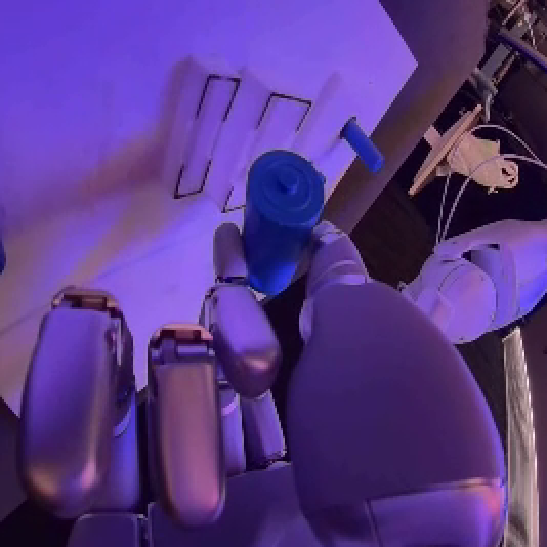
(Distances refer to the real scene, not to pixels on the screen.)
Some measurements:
point-to-point distance the point at (130, 93)–the point at (529, 351)	3243 mm.
point-to-point distance the point at (160, 255)–the point at (275, 15)	134 mm.
point-to-point distance the point at (123, 275)–the point at (427, 37)	337 mm.
depth of the point at (160, 255)	179 mm.
nearer item, the point at (427, 37) vs the point at (181, 166)	The point at (181, 166).
the point at (130, 93) observed depth	91 mm.
distance camera to the point at (529, 351)	1949 mm.
the point at (123, 275) camera range	161 mm.
